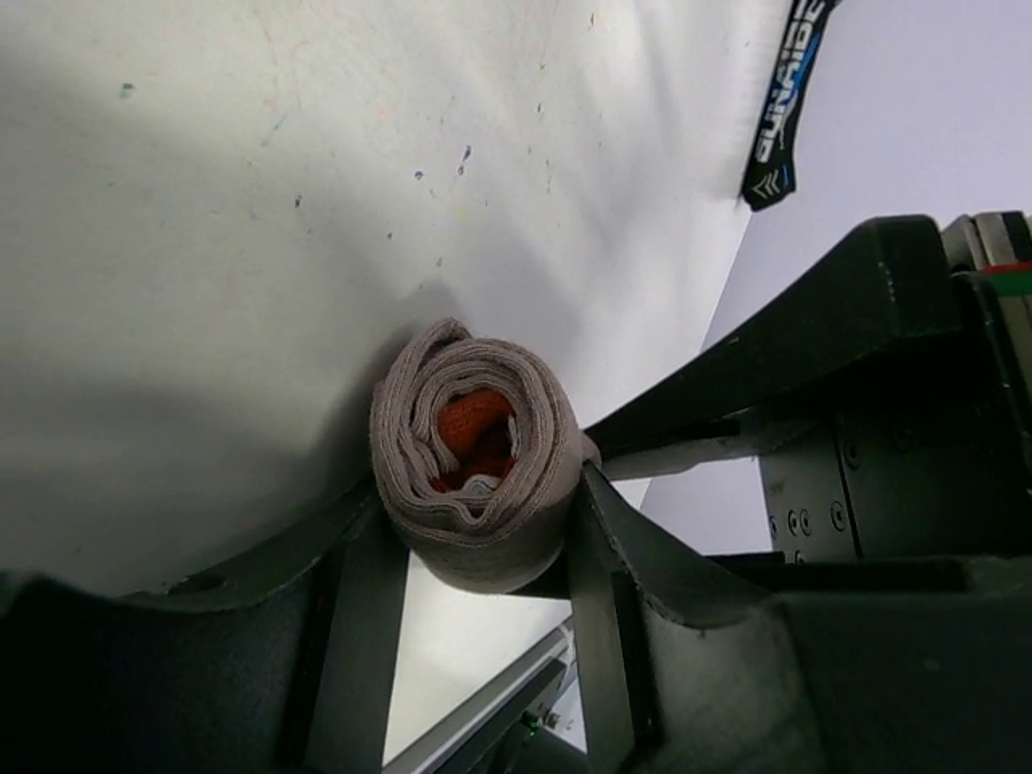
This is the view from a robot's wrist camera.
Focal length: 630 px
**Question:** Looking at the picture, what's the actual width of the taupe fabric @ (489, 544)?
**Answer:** 40 mm

